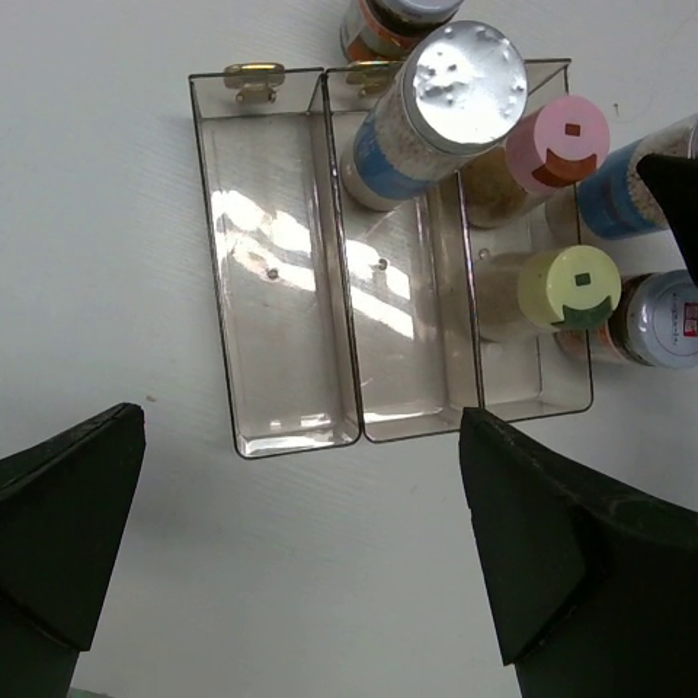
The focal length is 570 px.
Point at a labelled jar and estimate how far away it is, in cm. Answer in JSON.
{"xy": [676, 317], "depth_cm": 34.4}
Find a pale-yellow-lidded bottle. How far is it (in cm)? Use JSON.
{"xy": [569, 284], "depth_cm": 31.6}
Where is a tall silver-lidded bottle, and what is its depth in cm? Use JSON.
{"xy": [454, 87], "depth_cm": 25.9}
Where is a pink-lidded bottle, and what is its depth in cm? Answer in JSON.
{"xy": [556, 141], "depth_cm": 31.1}
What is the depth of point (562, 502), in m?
0.085
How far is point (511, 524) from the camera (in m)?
0.108
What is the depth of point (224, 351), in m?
0.381
